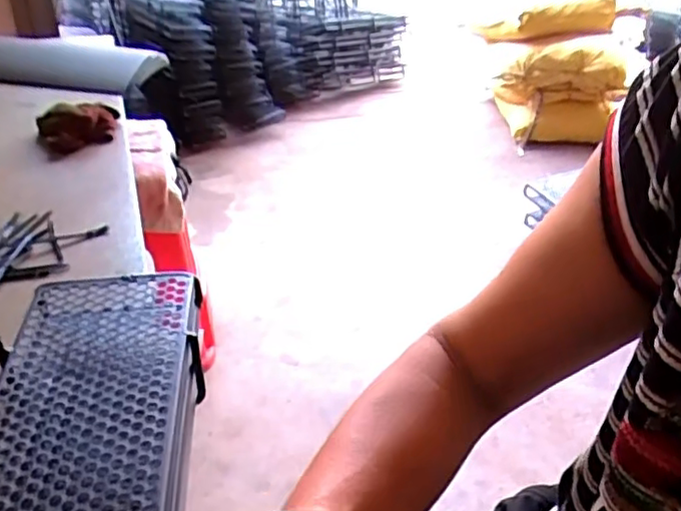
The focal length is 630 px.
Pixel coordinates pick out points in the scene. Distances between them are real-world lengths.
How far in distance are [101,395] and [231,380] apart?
0.844m

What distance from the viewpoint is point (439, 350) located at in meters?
0.367

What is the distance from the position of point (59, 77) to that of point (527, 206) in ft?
5.030

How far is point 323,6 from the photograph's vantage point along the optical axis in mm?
2143

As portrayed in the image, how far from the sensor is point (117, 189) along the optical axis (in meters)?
0.846

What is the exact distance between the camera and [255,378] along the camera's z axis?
4.334 feet

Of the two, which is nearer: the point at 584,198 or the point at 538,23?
the point at 584,198

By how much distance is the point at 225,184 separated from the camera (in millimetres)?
1857

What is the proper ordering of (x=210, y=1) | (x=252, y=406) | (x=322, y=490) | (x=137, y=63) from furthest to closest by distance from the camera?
1. (x=210, y=1)
2. (x=252, y=406)
3. (x=137, y=63)
4. (x=322, y=490)

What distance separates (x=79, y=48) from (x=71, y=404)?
0.888 m

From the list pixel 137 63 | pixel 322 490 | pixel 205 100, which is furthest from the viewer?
pixel 205 100

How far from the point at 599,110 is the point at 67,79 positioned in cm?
197.6

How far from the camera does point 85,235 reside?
2.526 feet

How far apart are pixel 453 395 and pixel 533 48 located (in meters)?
2.182

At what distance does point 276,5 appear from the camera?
183.6 cm

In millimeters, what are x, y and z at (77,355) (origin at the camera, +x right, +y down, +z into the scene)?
(-209, 79, 504)

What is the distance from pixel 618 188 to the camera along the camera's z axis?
285 millimetres

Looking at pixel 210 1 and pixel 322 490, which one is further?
pixel 210 1

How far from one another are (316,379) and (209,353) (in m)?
0.239

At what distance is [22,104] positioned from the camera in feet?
3.431

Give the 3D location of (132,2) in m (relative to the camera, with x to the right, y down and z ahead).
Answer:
(-0.513, -0.624, 1.568)

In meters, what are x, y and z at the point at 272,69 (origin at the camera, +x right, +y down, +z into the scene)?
(-0.203, -0.558, 1.905)

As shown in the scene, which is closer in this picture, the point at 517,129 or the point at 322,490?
the point at 322,490
